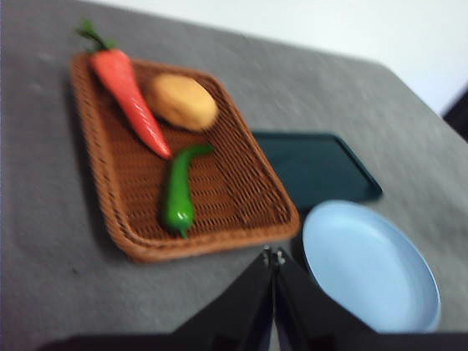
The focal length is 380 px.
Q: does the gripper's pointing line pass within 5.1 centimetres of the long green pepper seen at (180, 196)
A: no
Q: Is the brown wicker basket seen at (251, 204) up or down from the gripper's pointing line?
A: down
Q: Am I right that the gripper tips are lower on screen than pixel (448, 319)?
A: no
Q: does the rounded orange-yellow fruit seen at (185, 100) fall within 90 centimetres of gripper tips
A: yes
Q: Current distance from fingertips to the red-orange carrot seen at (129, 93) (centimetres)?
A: 37.4 centimetres
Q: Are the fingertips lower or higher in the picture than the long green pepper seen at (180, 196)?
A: lower
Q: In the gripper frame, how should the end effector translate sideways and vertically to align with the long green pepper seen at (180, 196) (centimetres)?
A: left 9.6 centimetres and down 7.5 centimetres
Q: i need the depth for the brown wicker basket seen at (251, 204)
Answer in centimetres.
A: 44.5 centimetres
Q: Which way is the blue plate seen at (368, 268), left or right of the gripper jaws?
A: right
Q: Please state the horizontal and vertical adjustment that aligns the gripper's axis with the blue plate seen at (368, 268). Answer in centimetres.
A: right 12.4 centimetres and down 20.9 centimetres
